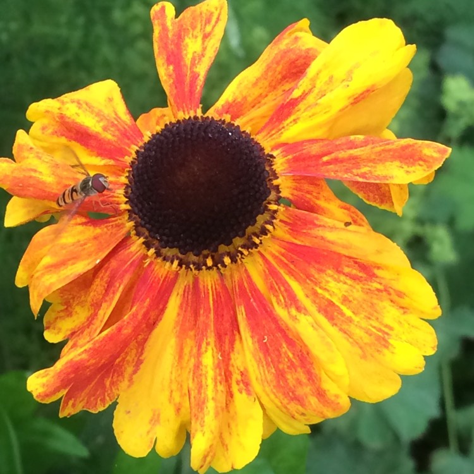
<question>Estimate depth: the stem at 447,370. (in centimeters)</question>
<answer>22.5 cm</answer>
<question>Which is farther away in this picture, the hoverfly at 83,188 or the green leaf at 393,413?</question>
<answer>The green leaf</answer>
